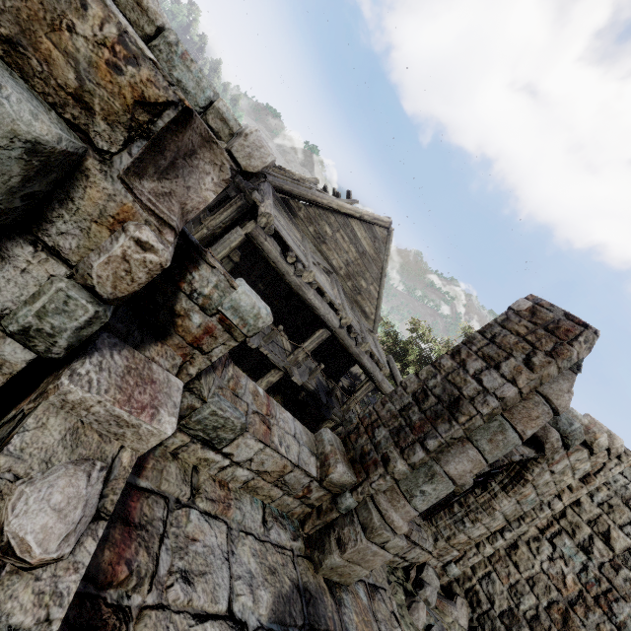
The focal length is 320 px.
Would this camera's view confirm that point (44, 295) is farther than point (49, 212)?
Yes

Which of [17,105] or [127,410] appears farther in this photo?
[127,410]

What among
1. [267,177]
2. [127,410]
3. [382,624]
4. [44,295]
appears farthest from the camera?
[267,177]

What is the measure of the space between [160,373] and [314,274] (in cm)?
755

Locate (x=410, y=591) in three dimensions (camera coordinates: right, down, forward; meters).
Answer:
(2.05, 5.93, 6.79)

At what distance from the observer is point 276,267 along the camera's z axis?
30.1 feet

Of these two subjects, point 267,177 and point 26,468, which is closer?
point 26,468

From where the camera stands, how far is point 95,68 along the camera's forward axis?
129 centimetres

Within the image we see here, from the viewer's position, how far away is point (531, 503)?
764 centimetres

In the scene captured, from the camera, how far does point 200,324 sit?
283cm

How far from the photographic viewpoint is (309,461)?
482 cm

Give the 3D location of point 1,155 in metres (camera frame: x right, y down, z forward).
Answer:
(-1.18, -0.60, 1.18)

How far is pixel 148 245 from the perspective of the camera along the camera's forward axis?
157cm

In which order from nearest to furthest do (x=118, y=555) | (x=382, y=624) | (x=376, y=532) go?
(x=118, y=555) → (x=376, y=532) → (x=382, y=624)

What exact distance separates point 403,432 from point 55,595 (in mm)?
4566

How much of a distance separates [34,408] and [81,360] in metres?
0.34

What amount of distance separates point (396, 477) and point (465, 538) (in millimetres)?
4565

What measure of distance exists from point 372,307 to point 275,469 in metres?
10.8

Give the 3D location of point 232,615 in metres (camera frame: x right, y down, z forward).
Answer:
(-0.82, 2.97, 3.12)

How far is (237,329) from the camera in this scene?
295 centimetres

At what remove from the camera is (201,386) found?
348 cm

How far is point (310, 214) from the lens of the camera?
1133cm

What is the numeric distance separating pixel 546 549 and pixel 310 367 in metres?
8.52
